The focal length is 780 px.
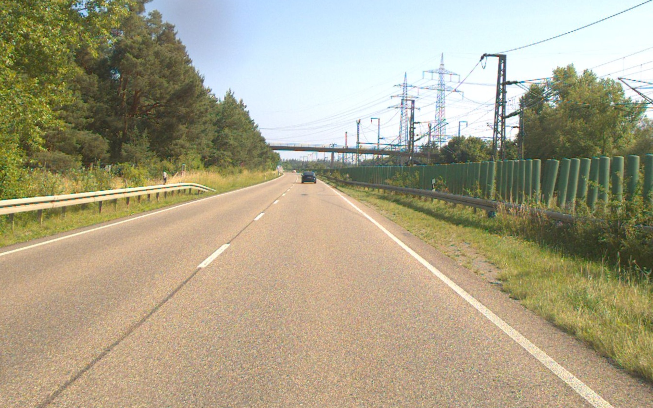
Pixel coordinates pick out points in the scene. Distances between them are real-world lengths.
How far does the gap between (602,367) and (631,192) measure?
8978 millimetres

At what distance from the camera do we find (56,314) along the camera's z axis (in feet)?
27.1

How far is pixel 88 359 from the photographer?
6.33 meters

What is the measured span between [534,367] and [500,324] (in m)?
1.63

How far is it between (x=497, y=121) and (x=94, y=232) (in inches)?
1457

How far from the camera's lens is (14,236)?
706 inches

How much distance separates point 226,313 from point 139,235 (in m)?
10.4

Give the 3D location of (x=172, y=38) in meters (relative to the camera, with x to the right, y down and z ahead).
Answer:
(-15.04, -15.42, 75.62)

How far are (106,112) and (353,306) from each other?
64.9 m

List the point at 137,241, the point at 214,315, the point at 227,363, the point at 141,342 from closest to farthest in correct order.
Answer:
the point at 227,363
the point at 141,342
the point at 214,315
the point at 137,241

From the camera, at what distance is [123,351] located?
261 inches

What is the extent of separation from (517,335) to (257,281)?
14.5 feet

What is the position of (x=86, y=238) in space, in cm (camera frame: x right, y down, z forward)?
(-533, 73, 1737)

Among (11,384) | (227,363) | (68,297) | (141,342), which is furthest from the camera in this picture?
(68,297)

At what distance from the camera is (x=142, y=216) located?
999 inches

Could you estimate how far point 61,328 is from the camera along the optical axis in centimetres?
748

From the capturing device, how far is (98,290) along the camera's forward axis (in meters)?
9.98

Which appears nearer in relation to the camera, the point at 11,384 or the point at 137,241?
the point at 11,384

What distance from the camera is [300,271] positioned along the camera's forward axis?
12.0m

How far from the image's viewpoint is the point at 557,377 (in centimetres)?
600

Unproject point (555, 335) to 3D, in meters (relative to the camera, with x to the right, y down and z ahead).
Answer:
(2.19, 1.20, 7.46)

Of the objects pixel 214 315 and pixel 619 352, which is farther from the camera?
pixel 214 315

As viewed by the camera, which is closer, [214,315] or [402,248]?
[214,315]
